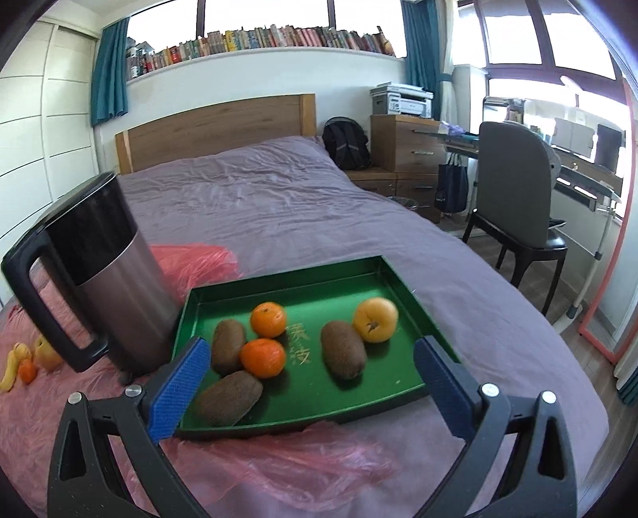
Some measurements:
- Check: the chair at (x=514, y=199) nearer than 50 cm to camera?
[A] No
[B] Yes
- A
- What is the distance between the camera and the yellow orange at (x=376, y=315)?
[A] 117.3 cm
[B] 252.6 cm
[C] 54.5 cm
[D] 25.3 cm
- D
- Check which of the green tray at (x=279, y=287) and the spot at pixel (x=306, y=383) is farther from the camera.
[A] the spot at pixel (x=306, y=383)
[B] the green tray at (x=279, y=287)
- B
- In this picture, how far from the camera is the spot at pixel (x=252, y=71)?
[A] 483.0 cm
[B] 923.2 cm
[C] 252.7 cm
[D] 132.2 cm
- D
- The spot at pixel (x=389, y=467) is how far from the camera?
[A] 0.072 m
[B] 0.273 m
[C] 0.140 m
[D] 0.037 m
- C
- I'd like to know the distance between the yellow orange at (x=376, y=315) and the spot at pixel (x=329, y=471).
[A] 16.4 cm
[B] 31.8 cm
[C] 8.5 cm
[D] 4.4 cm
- A
